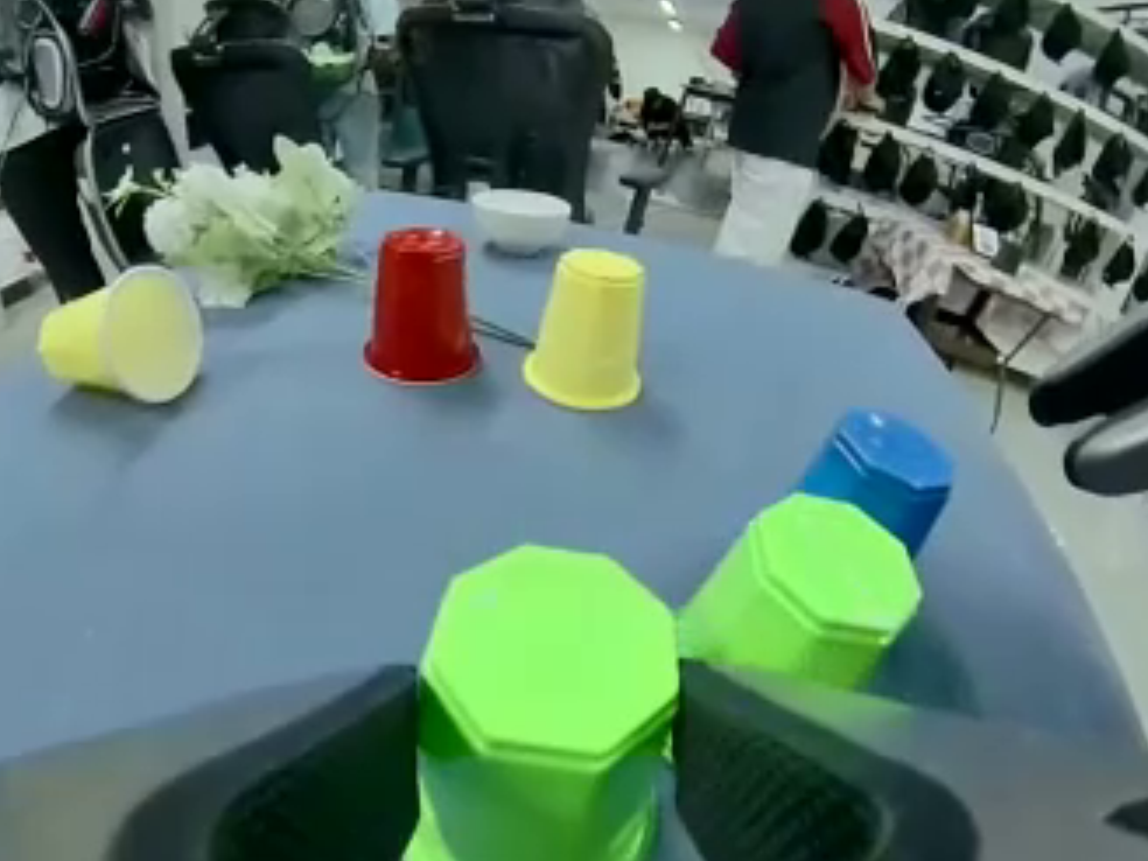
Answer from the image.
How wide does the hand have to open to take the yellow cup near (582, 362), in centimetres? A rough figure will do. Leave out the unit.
6
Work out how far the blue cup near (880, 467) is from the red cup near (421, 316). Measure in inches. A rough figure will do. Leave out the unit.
9
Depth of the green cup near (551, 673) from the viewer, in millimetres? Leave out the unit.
86
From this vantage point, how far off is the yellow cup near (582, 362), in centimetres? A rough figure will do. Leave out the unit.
30
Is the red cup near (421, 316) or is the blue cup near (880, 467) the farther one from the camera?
red cup
